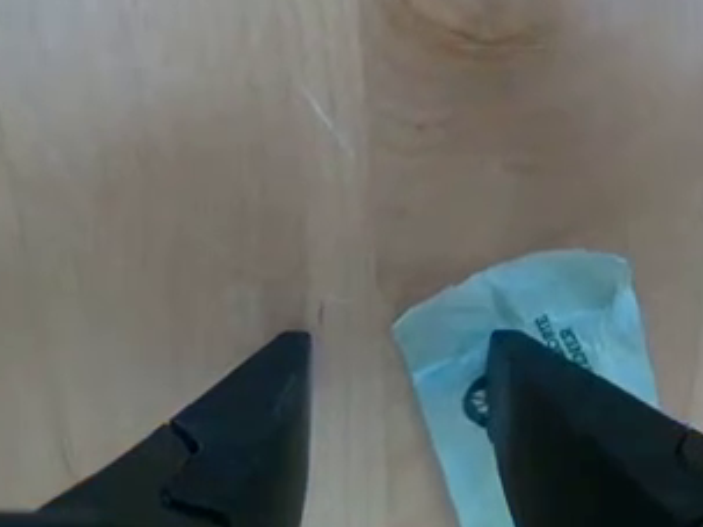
Question: The spot at pixel x=19, y=458 vs the spot at pixel x=618, y=472, which is nearer the lens?
Answer: The spot at pixel x=618, y=472

